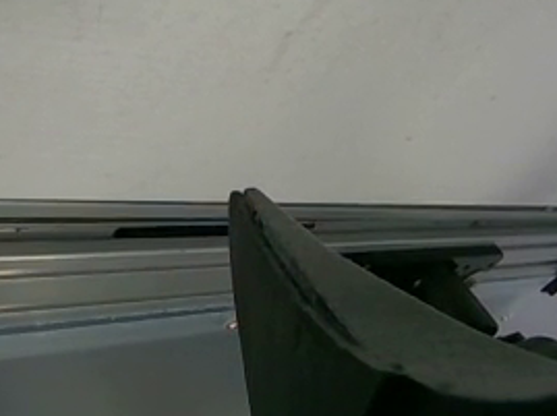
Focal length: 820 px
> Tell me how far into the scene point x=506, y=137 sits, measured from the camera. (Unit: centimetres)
55.3
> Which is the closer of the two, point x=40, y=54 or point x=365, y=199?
point x=40, y=54
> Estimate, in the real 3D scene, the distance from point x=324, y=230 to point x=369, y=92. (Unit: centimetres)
13.2
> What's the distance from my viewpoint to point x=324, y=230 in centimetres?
52.4
